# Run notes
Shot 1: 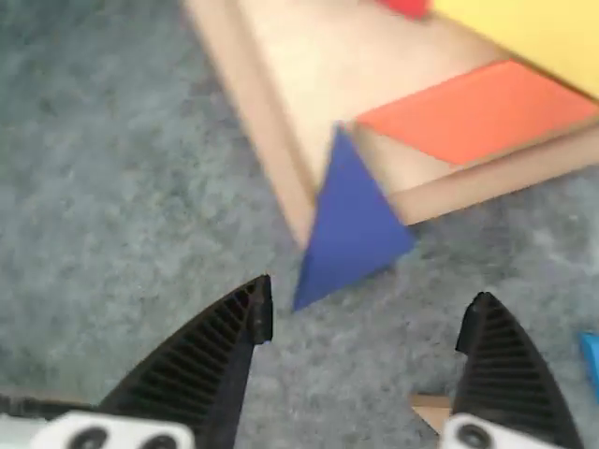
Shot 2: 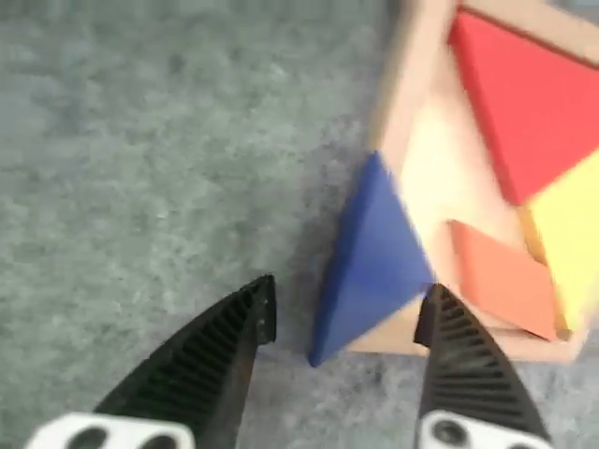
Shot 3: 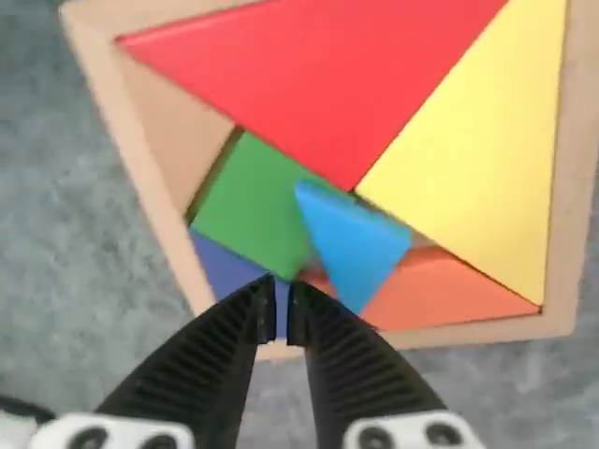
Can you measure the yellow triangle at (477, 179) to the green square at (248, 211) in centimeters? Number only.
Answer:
6.3
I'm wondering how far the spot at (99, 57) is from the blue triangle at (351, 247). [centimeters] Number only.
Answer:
8.3
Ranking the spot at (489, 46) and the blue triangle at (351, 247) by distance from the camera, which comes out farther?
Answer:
blue triangle at (351, 247)
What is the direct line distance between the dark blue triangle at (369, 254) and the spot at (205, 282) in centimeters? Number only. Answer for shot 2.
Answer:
5.3
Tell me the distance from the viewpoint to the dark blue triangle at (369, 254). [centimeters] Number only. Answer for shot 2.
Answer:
13.7
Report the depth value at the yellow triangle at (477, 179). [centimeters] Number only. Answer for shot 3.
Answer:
11.3
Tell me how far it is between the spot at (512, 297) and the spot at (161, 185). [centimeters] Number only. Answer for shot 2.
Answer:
13.5
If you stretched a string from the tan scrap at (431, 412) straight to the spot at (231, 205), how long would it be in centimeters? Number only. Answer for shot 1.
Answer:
12.4
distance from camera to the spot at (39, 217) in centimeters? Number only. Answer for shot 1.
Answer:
15.5
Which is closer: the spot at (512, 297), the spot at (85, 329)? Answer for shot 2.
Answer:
spot at (85, 329)
